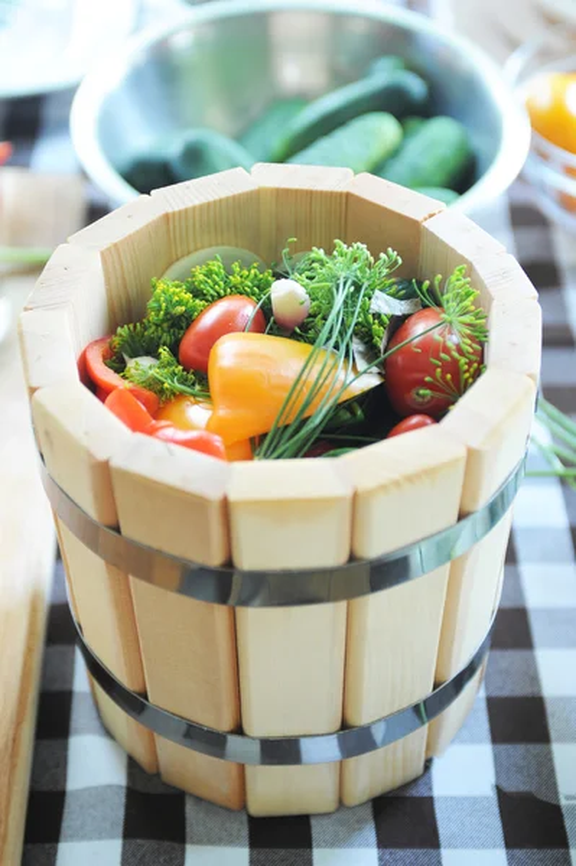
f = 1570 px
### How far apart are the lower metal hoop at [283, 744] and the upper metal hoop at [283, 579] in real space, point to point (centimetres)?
14.5 cm

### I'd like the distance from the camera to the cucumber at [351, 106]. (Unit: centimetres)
127.8 cm

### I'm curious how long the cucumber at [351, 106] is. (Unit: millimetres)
137 mm

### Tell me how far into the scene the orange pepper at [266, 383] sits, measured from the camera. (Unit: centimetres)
83.7 cm

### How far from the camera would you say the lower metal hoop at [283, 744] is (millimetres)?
876 mm

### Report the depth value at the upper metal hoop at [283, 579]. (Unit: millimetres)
773 mm

